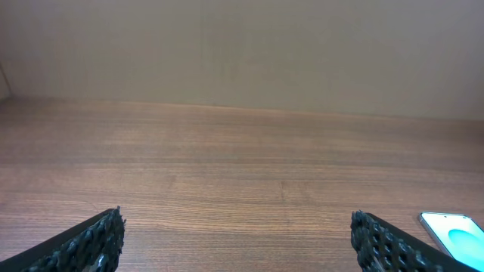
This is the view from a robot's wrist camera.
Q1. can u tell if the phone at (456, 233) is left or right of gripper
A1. Right.

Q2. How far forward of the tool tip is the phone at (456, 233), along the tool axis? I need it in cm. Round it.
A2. Roughly 16 centimetres.

